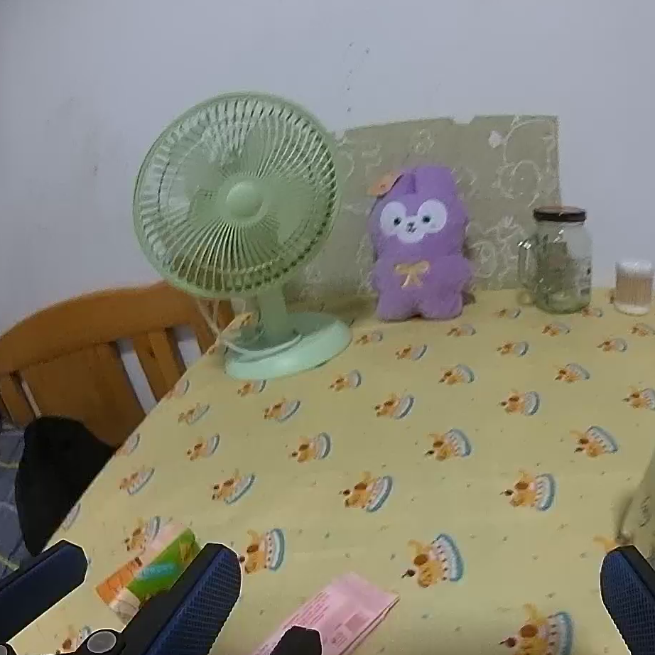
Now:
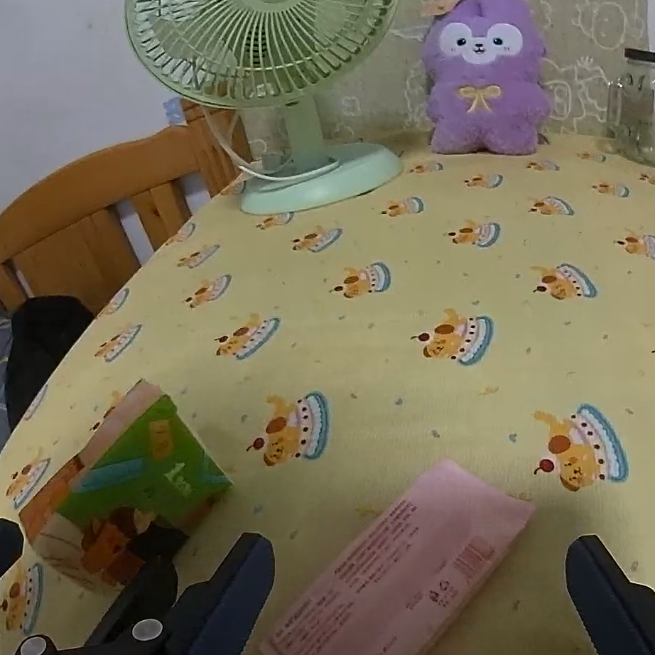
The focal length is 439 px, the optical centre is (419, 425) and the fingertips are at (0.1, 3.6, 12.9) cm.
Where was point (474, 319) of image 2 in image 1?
[380, 478]
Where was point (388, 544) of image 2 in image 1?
[312, 614]
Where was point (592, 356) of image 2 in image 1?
[455, 500]
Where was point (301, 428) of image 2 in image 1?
[268, 550]
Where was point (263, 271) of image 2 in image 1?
[243, 434]
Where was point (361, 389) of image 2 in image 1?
[305, 527]
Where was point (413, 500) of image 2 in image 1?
[328, 592]
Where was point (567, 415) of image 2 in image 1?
[429, 541]
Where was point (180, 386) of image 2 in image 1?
[188, 519]
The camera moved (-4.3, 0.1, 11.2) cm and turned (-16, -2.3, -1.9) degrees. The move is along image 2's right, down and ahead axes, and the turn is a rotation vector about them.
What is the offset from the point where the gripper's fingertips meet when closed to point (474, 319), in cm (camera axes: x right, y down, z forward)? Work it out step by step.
Same point in image 1: (380, 478)
Lens distortion: small
Without the rotation = (380, 478) rotated by (16, 2.3, 1.9) degrees = (398, 354)
Parallax in x = 398 - 474 = -76 px
Pixels from centre = 398 - 419 = -21 px
Depth = (focal length · move right - pixels from centre · move ahead) / parallax = (439 · (-4.3) - (-21) · 11.2) / (-76) = (-1887.7 - (-235.2)) / (-76) = -1652.5 / (-76) = 21.7 cm
Right of the camera ≈ 2.8 cm
Down from the camera ≈ -5.4 cm
From the fingertips = (right, down, depth) - fingertips = (2.8, -5.4, 21.7) - (0.1, 3.6, 12.9) = (2.7, -9.0, 8.8) cm
Between the fingers? no
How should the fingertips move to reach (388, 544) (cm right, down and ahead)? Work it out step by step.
Same point in image 1: (312, 614)
Lens distortion: too large to triangulate
Estimated depth ≈ 13.2 cm
Right of the camera = (x - centre x) · depth / focal length = (388 - 419) · 13.2 / 439 = -0.9 cm
Down from the camera = (y - centre y) · depth / focal length = (544 - 425) · 13.2 / 439 = 3.6 cm
From the fingertips = (right, down, depth) - fingertips = (-0.9, 3.6, 13.2) - (0.1, 3.6, 12.9) = (-1.0, 0.0, 0.3) cm
Between the fingers? yes
